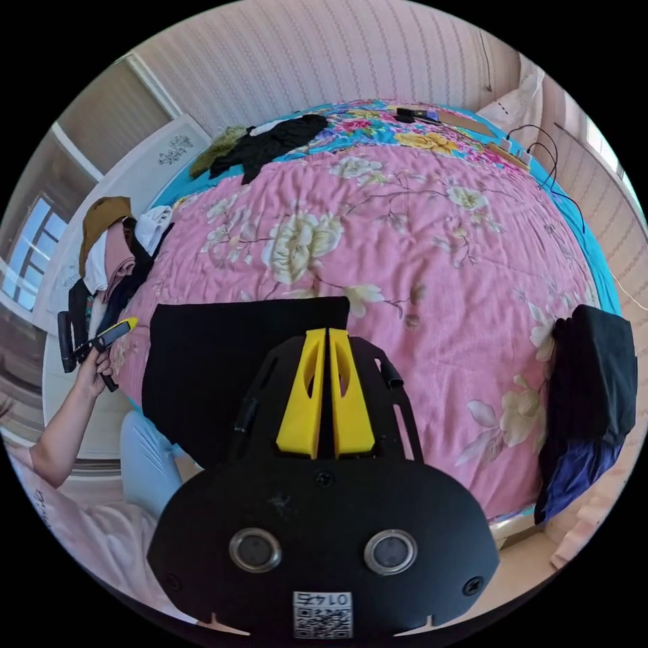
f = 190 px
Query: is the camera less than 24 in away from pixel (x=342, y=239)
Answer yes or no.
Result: yes
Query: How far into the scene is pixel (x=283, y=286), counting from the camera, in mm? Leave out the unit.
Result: 263
